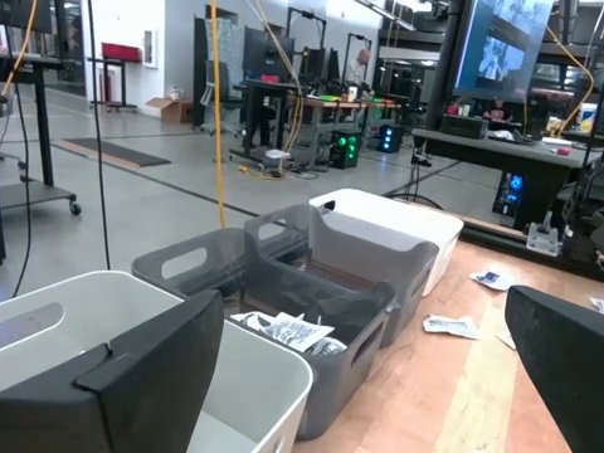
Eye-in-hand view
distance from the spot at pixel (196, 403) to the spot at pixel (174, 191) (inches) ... 124
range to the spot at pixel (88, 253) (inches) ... 81
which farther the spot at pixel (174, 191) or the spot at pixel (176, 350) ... spot at pixel (174, 191)
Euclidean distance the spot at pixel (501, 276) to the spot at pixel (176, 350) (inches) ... 24
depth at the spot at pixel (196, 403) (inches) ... 4
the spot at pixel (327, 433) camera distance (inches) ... 11
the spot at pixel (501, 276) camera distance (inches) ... 23
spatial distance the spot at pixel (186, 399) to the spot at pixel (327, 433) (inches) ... 9
